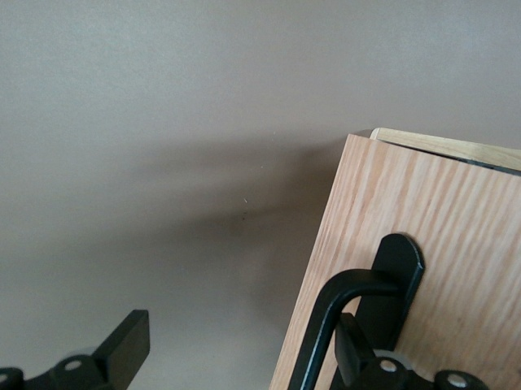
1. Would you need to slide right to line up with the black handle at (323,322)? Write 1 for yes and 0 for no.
1
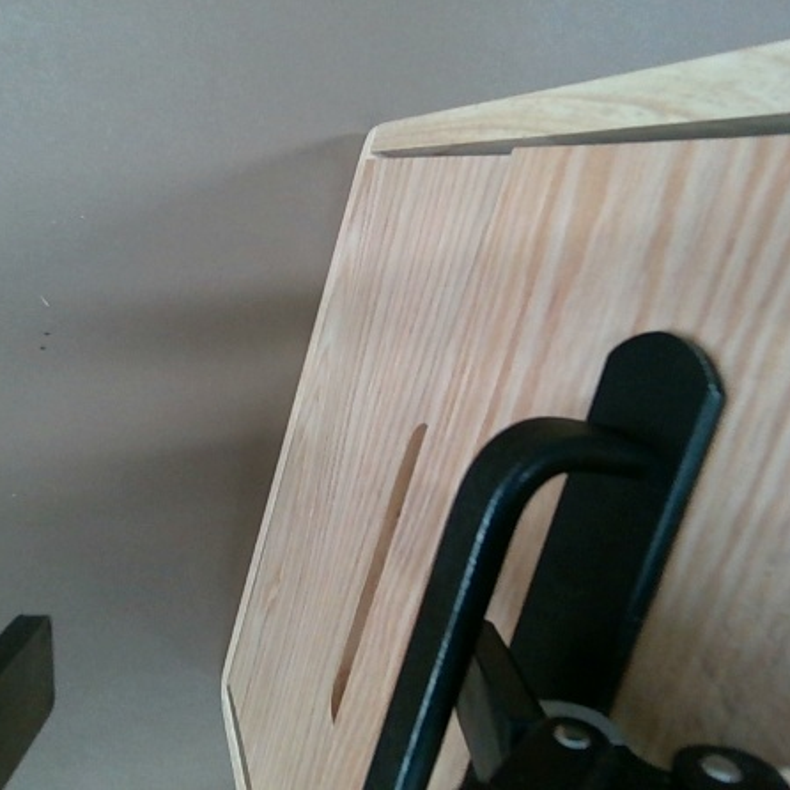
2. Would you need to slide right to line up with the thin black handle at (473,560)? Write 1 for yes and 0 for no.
1
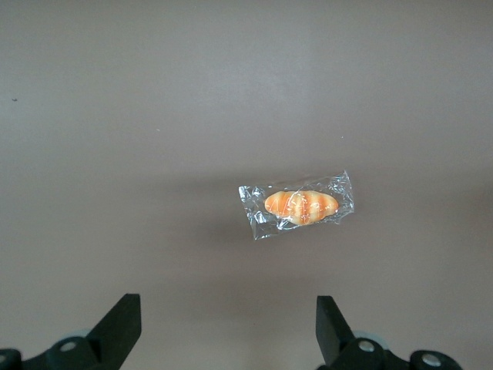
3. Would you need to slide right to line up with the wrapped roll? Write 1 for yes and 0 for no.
1
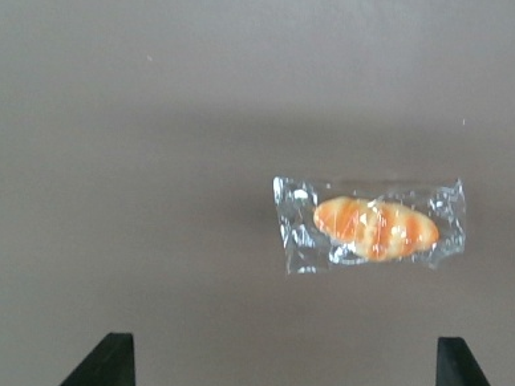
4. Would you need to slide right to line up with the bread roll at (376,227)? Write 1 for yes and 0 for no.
1
